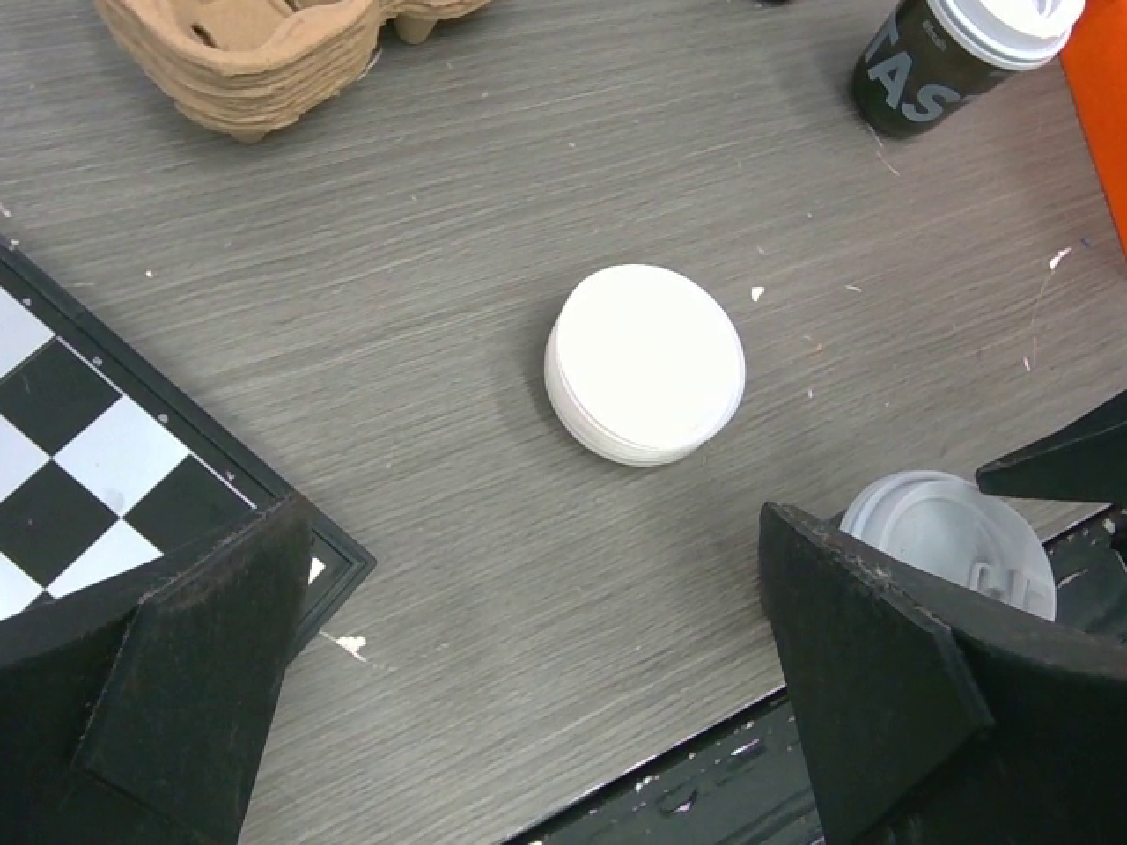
Query: Teleop here, how wide is the white lid at (x=647, y=344) so I can set the jaws (millimeters)?
Result: 90 mm
Query: What distance separates the chessboard at (x=14, y=465) from the camera (millimeters)?
Result: 289 mm
